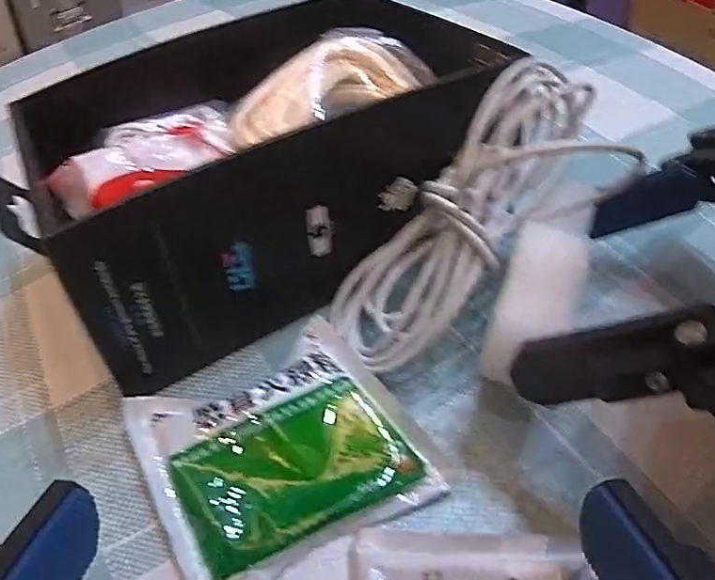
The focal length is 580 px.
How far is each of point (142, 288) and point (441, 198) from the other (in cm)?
9.3

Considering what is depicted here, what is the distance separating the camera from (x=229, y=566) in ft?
0.452

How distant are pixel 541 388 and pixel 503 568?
0.047 m

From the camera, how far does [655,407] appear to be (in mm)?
172

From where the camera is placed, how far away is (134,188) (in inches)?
7.14

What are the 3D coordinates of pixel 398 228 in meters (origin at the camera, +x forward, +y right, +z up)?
(0.208, 0.015, 0.022)

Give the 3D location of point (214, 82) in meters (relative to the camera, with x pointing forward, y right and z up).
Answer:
(0.252, -0.066, 0.097)

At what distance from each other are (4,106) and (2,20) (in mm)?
1486

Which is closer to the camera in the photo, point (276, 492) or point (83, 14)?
point (276, 492)

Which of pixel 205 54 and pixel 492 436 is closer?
pixel 492 436

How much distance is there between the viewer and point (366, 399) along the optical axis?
0.553 ft

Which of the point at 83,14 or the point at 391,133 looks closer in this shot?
the point at 391,133

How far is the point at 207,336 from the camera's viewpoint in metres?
0.184

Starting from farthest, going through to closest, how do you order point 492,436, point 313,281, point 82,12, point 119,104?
point 82,12 → point 119,104 → point 313,281 → point 492,436

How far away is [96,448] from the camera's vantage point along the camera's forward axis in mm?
170

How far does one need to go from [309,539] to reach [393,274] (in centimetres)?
9.1

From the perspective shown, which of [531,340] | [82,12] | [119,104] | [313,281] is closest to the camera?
[531,340]

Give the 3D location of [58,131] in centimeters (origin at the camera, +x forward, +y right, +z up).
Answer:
(21.9, -12.8, 7.0)

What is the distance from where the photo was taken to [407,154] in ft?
0.621

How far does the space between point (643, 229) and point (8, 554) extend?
25.7 centimetres

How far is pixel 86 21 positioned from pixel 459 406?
74.23 inches

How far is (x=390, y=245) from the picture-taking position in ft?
0.654

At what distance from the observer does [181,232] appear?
0.155m
